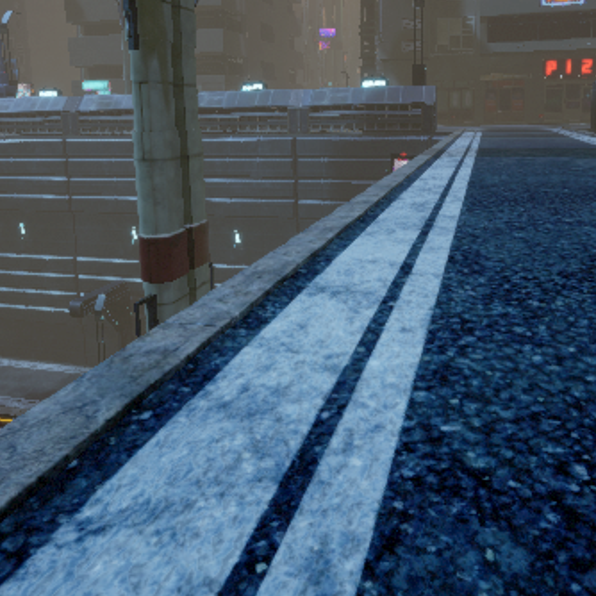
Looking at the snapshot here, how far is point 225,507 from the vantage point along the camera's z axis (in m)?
1.44

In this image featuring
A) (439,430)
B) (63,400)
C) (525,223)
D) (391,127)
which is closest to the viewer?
(439,430)

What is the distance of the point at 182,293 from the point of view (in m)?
14.5

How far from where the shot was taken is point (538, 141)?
14.7 metres

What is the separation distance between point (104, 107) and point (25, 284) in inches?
414

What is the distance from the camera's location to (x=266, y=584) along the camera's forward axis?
122cm

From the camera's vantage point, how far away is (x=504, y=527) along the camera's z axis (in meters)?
1.32

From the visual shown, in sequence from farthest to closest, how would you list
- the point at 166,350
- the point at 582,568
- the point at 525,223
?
the point at 525,223 → the point at 166,350 → the point at 582,568

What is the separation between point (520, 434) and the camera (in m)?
1.64

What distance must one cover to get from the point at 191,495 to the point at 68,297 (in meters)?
31.8

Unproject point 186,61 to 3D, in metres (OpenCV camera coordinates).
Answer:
(-2.74, -5.88, 13.53)

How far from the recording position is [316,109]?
2440cm

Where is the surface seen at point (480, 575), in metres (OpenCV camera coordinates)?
(0.36, 0.52, 1.20)

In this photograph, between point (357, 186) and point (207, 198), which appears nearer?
point (357, 186)

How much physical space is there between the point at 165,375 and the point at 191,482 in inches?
24.1

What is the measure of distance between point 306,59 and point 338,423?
66732mm

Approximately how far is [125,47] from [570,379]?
103 feet

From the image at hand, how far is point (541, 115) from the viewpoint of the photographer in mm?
30267

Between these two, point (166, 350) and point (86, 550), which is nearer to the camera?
point (86, 550)

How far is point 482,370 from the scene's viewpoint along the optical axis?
6.62 ft

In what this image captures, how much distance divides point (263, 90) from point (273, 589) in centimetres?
2630

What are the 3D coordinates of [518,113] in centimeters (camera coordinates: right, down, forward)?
(1352, -1133, 3253)

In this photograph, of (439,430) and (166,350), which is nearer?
(439,430)
